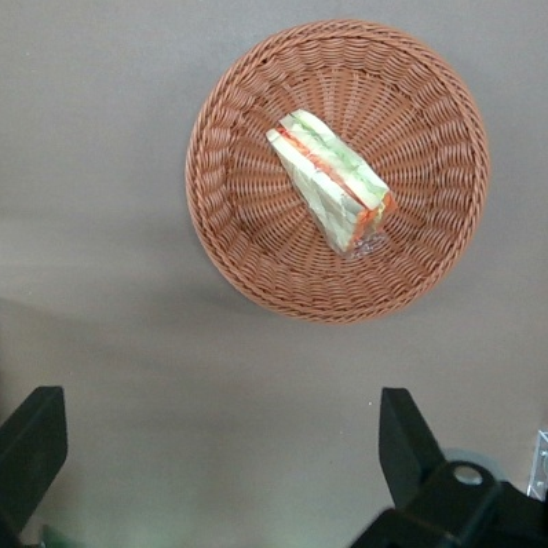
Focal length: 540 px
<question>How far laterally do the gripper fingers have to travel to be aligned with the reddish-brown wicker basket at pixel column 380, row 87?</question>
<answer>13.0cm right</answer>
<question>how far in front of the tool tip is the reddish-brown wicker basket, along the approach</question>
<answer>About 40.3cm</answer>
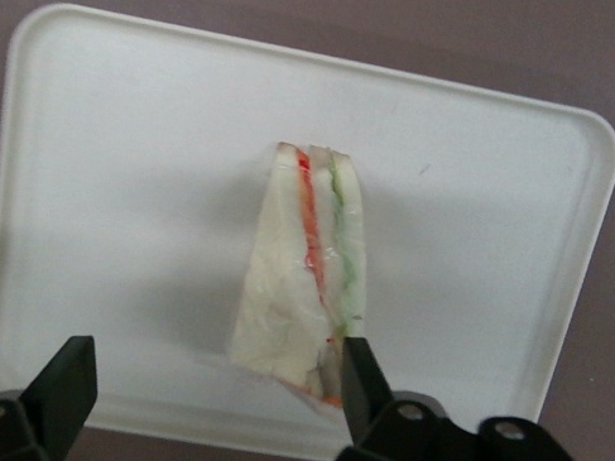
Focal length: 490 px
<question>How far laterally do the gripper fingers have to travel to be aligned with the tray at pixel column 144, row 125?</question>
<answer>5.8cm left</answer>
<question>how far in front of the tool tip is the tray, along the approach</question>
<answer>About 15.4cm</answer>
